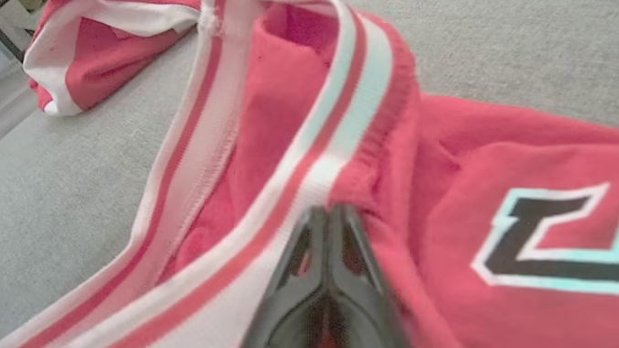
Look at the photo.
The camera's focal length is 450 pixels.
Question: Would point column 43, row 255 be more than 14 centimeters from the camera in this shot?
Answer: Yes

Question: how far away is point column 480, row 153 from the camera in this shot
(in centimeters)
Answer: 13.5

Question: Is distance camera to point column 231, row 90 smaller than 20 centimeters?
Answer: Yes

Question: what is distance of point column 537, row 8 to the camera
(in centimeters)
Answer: 19.2

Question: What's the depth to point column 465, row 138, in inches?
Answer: 5.6

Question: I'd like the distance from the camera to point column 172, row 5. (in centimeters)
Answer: 33.8

